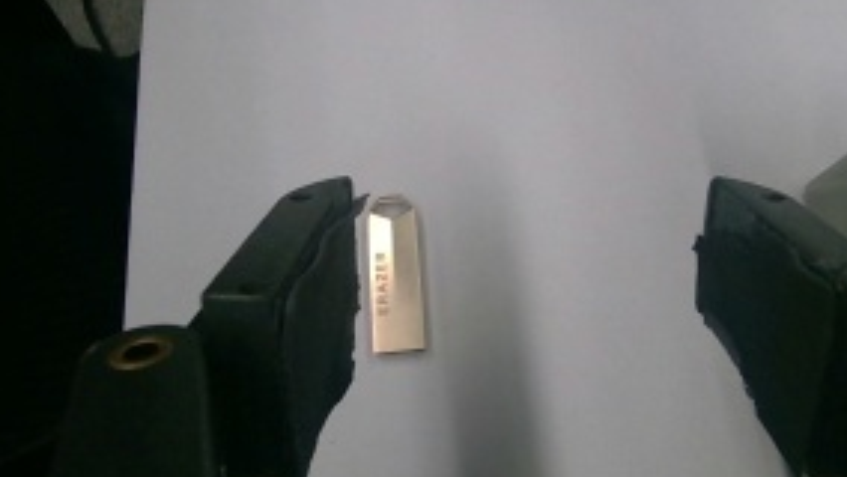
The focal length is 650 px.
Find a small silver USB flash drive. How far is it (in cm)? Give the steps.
Pixel: (392, 275)
Edges: (392, 197), (398, 352)
Size in the image = √((398 − 392)² + (352 − 197)²) = 155 px
Actual size ≈ 3.8 cm
Distance from the camera = focal length × actual size ÷ size in the image = 650 × 3.8 ÷ 155 = 15.9 cm
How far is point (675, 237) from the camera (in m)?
0.162
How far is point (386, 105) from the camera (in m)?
0.173
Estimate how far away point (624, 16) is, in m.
0.183
